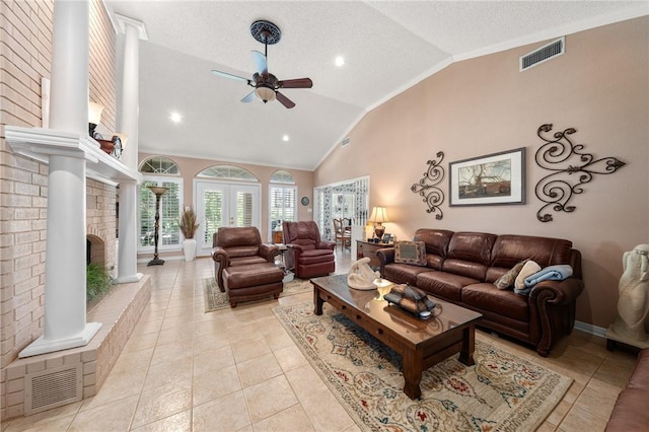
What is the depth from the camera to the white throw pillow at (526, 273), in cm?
221.9
